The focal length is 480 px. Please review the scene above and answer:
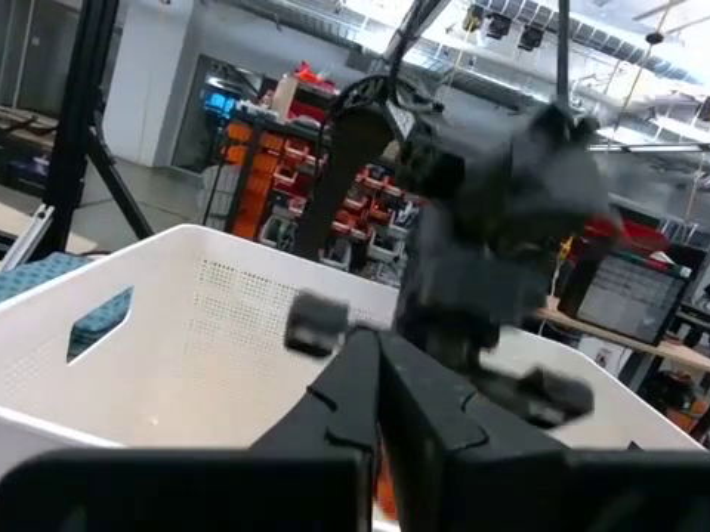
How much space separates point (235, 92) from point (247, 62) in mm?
325

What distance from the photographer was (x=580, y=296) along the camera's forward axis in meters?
2.391

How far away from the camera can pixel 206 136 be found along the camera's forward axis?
5073 millimetres

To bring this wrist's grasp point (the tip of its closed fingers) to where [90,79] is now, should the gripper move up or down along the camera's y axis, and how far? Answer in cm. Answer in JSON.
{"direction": "up", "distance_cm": 27.8}

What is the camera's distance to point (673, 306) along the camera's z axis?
2.385m

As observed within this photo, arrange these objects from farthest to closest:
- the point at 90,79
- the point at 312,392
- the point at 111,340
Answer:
the point at 90,79
the point at 111,340
the point at 312,392

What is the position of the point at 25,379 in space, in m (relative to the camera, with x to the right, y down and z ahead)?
(-0.136, 0.047, 0.187)

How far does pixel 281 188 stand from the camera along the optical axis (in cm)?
229.1

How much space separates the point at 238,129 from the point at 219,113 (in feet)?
9.298

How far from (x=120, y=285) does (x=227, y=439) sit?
21.2 centimetres

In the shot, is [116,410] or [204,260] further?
[204,260]

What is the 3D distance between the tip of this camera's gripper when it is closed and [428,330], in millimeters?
187

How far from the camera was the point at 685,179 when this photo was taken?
4.981 m

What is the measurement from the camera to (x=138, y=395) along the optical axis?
1.147 feet

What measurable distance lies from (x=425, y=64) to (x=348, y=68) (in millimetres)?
828

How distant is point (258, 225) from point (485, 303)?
7.452 feet

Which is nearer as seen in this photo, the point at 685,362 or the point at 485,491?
the point at 485,491

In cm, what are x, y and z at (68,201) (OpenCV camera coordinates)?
(-42.1, -9.5, 67.4)

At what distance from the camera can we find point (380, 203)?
2.199 metres

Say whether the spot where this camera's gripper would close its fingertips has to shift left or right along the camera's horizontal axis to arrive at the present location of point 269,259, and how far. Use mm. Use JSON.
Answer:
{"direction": "left", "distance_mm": 77}

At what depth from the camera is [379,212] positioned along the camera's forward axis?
7.237 ft

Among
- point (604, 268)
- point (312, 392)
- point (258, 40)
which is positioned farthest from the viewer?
point (258, 40)

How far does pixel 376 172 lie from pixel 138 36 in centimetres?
402.1

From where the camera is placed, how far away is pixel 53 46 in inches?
182.41

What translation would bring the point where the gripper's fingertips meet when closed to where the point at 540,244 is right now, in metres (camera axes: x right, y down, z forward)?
(0.100, -0.031, 0.167)

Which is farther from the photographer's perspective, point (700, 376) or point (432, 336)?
point (700, 376)

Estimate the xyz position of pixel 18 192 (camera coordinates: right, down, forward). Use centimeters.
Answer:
(-245.2, -53.4, 330.9)
